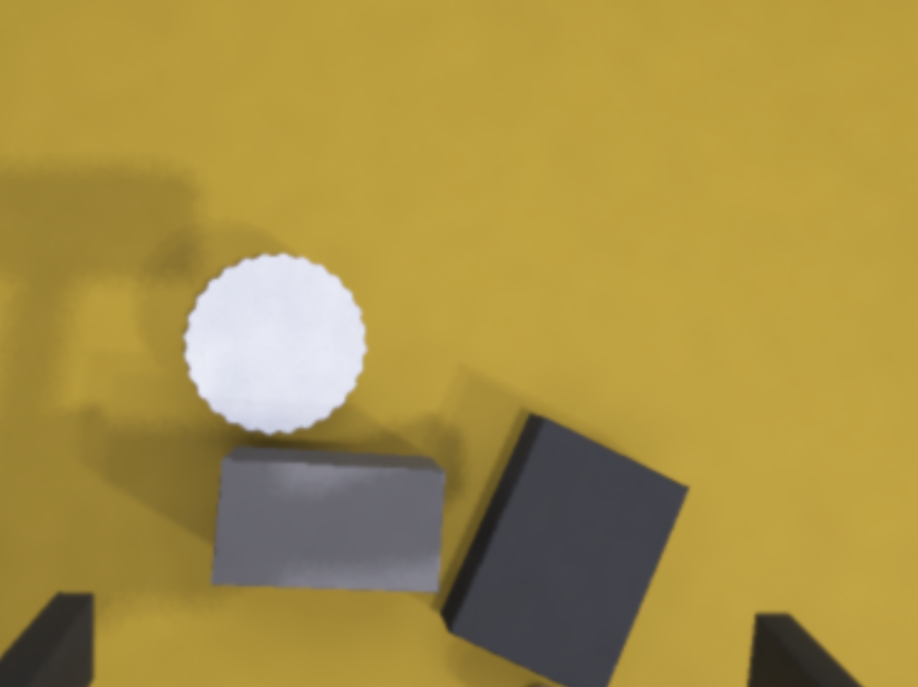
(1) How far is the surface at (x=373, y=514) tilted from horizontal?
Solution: approximately 0 degrees
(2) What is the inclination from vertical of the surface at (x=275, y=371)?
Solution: approximately 90 degrees
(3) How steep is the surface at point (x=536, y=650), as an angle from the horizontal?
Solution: approximately 0 degrees
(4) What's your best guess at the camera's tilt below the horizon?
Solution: approximately 80 degrees
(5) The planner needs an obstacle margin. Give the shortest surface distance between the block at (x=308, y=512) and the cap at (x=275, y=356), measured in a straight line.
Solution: approximately 0.6 cm
